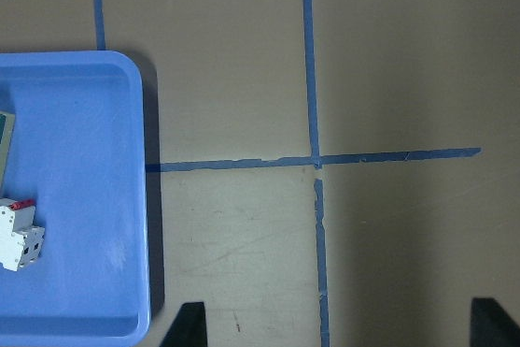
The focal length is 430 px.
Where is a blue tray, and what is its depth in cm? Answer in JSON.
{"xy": [76, 156], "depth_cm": 50.4}
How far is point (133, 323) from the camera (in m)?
0.50
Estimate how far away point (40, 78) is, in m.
0.50
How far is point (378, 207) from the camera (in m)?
0.50
